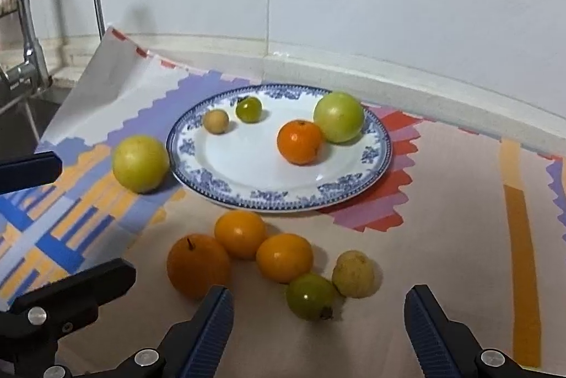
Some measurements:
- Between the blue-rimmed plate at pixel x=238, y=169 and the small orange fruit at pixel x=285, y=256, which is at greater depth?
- Of the blue-rimmed plate at pixel x=238, y=169 and the small orange fruit at pixel x=285, y=256, the one farther from the camera is the blue-rimmed plate.
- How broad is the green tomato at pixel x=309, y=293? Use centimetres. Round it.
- The real-world width of the green tomato at pixel x=309, y=293 is close to 3 cm.
